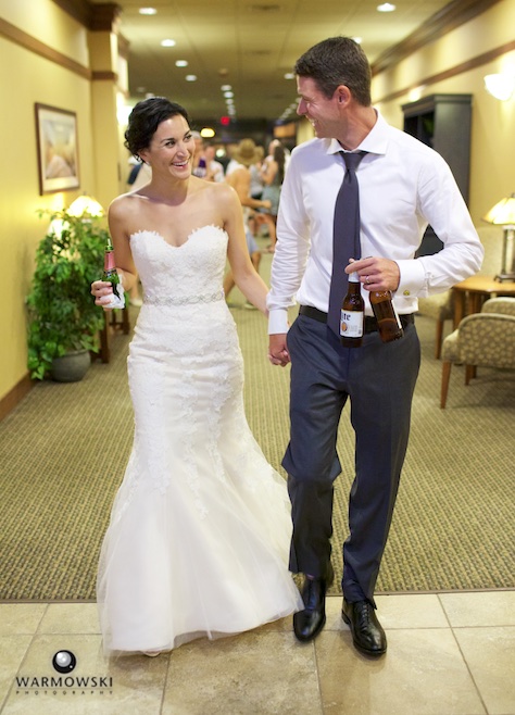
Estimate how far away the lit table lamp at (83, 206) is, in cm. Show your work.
Endpoints: (66, 210), (104, 210)
Real size: about 33.2 cm
Size in the image = 104 - 66 = 38 px
Focal length: about 850 px
Depth = focal length * real size / size in the image = 850 * 33.2 / 38 = 742.6 cm
